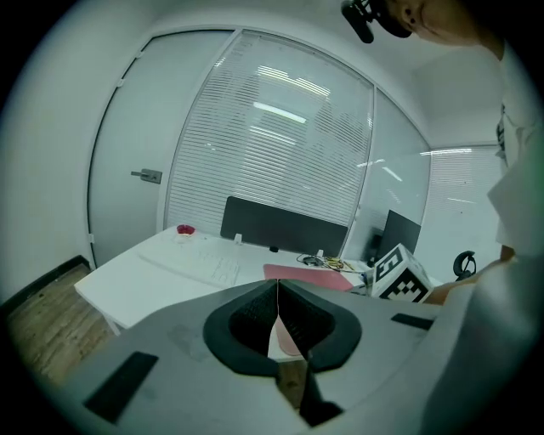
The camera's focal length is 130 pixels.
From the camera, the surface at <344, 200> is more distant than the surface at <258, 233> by 114 mm.
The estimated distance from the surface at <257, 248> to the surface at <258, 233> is 85 mm.
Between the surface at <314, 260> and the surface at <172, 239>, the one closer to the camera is the surface at <172, 239>.
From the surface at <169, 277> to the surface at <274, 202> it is 588 mm.
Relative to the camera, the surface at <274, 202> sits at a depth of 721 mm.
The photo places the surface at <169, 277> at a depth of 293 mm.
